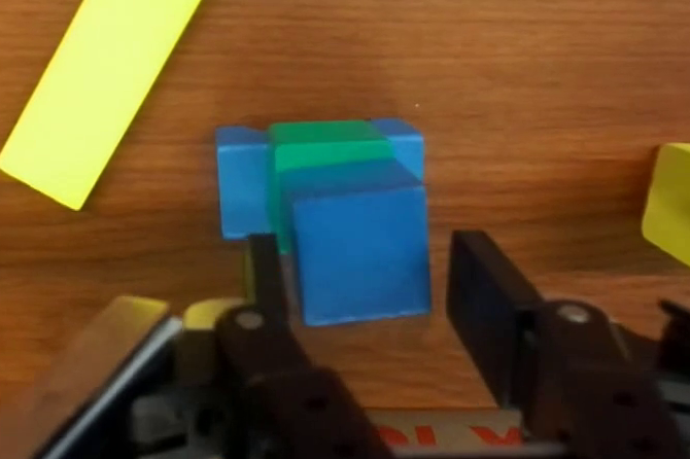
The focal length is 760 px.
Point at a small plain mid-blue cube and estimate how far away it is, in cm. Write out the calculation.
Location: (355, 201)
Opposite edges: (296, 249), (428, 233)
Apparent size = √((428 − 296)² + (249 − 233)²) = 133 px
Physical size ≈ 2.9 cm
Depth = focal length × physical size / apparent size = 760 × 2.9 / 133 = 16.6 cm
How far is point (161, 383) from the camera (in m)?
0.12
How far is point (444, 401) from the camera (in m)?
0.27
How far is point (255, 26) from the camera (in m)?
0.23
